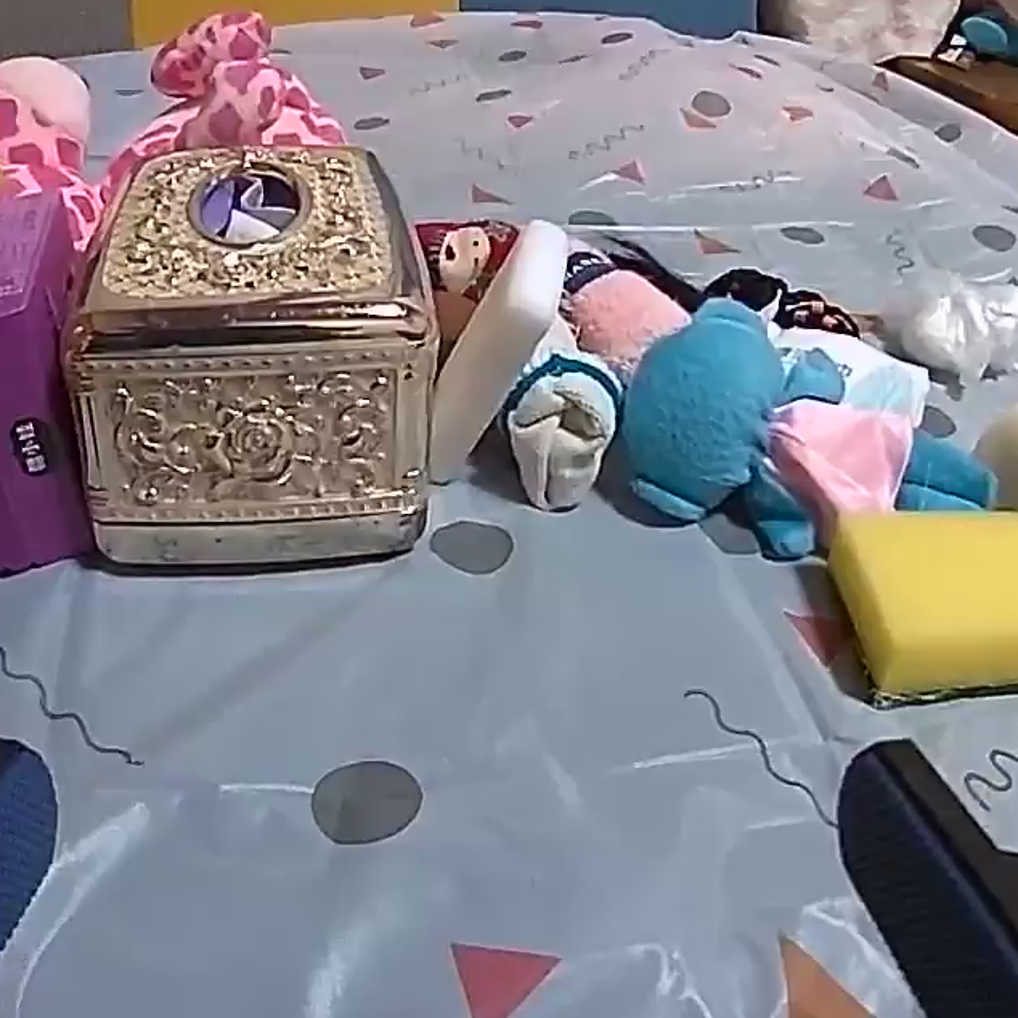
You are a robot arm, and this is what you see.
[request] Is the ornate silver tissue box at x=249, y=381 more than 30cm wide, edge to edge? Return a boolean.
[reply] false
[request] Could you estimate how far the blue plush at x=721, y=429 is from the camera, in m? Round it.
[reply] 0.36m
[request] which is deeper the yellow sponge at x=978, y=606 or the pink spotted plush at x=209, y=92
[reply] the pink spotted plush
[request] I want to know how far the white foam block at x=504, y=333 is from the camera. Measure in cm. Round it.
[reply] 34cm
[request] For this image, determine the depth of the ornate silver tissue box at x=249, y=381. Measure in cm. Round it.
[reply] 30cm
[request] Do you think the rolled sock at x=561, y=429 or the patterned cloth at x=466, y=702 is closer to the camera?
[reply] the patterned cloth
